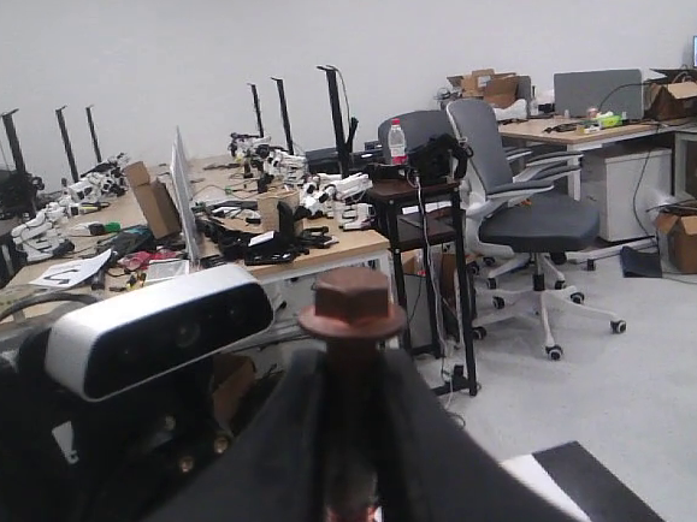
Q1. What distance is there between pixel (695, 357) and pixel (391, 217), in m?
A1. 1.338

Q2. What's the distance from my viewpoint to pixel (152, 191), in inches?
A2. 82.8

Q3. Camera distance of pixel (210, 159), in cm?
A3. 446.1

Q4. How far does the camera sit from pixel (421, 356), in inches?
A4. 103.0

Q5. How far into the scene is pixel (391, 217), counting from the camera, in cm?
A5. 207.6

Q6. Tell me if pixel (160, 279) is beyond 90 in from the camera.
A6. No.

